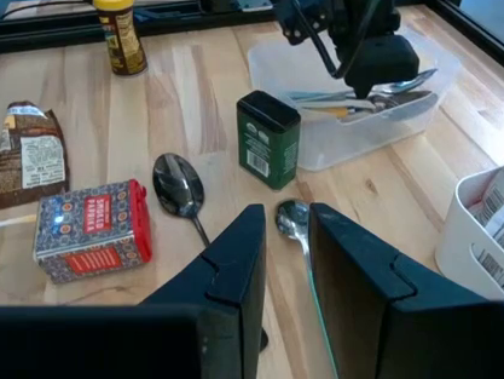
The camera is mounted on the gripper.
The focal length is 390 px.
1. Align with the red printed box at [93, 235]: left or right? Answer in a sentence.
Relative to the end effector, the red printed box at [93, 235] falls on the left.
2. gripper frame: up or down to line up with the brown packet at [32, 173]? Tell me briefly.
You'd move down.
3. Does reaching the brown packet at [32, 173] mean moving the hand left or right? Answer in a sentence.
In this image, the brown packet at [32, 173] sits on the gripper's left.
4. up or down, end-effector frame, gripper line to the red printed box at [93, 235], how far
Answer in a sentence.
In the gripper's frame, the red printed box at [93, 235]'s up/down displacement from the approach line is 4.2 inches down.
